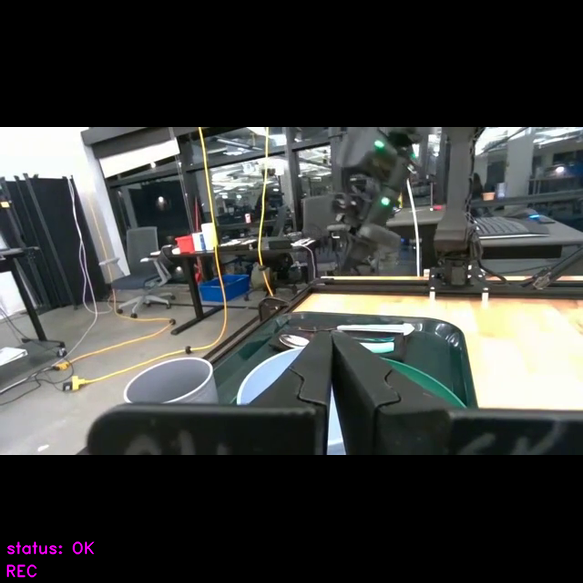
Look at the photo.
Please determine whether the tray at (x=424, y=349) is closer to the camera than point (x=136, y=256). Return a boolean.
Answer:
True
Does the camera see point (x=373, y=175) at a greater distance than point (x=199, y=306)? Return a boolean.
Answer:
False
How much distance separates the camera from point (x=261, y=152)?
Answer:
378 centimetres
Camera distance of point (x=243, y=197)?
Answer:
396 centimetres
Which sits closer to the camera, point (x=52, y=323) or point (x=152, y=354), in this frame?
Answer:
Point (x=152, y=354)
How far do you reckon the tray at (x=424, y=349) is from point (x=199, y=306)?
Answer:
296 centimetres
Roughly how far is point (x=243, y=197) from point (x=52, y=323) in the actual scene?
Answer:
285 centimetres
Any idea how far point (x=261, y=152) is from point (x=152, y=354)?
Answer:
278 centimetres
